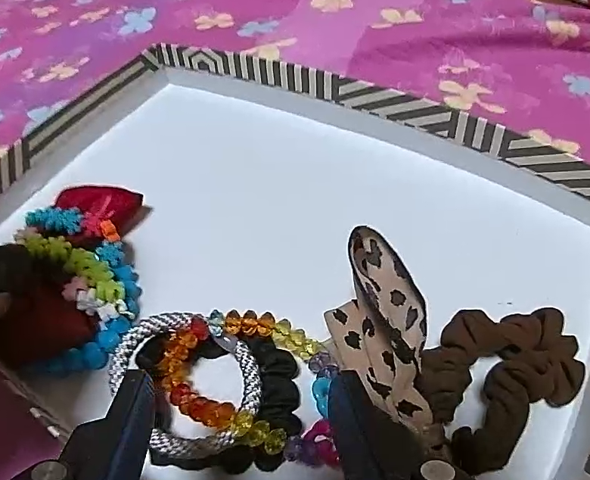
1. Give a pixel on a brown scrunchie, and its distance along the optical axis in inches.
(510, 372), 6 inches
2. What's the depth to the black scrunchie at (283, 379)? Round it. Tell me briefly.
The black scrunchie at (283, 379) has a depth from the camera of 7 inches.
